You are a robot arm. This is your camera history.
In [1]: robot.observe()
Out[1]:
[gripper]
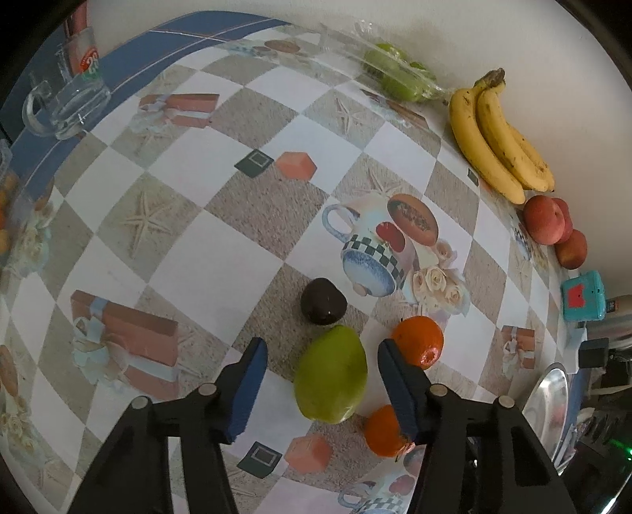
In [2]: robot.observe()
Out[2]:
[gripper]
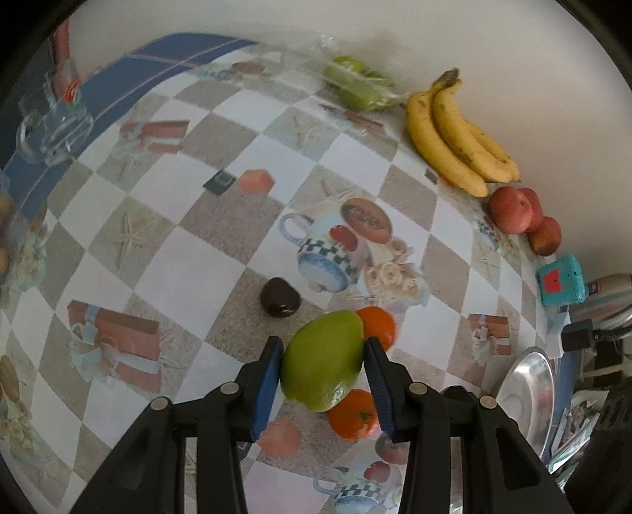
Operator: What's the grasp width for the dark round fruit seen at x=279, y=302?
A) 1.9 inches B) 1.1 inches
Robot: B
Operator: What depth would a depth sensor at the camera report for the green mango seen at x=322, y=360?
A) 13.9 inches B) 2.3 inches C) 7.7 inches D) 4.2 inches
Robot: D
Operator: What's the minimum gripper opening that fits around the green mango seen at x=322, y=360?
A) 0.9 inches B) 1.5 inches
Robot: B
